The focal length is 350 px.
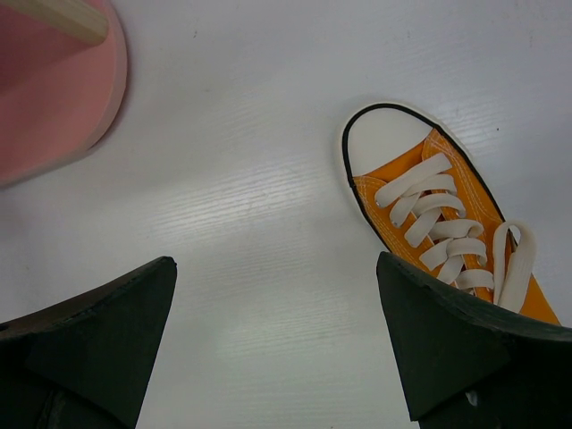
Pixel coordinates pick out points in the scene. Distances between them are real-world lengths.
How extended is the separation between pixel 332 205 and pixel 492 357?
233 mm

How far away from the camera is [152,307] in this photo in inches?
4.89

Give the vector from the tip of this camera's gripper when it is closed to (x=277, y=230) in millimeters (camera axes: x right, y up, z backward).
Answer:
(-4, 8, -160)

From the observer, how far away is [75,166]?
0.353 metres

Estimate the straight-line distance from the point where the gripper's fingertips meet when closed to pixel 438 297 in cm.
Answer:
7.1

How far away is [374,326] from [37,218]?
1.177 feet

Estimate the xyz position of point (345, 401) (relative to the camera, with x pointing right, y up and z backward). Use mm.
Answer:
(51, -163, -310)

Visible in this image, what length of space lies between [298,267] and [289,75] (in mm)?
163

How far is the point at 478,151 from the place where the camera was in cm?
26.6

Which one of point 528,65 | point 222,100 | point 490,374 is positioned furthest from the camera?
point 222,100

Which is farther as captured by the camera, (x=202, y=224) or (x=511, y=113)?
(x=202, y=224)

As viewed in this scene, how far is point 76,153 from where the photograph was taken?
328 mm

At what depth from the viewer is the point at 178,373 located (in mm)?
348

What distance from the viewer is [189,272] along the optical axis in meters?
0.333

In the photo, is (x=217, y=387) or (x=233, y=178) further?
(x=217, y=387)

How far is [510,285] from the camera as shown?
209mm

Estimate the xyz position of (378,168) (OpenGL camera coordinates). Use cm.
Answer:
(6.2, 3.3, -24.1)

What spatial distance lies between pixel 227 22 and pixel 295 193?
0.523ft

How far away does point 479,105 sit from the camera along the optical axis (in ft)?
0.863

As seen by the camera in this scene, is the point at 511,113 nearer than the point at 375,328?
Yes

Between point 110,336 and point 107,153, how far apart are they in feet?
0.966

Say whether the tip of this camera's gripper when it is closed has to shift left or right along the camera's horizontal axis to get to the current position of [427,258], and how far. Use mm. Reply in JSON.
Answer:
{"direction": "right", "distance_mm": 92}

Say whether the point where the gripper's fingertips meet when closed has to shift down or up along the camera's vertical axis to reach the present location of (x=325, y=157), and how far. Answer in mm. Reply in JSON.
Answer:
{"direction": "up", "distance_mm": 69}

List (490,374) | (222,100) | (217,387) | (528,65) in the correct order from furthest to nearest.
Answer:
(217,387)
(222,100)
(528,65)
(490,374)

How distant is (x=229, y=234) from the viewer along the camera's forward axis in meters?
0.321

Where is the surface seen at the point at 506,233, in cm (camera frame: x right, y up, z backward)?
(14.0, -1.1, -22.4)

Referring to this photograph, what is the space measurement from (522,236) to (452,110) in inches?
4.26
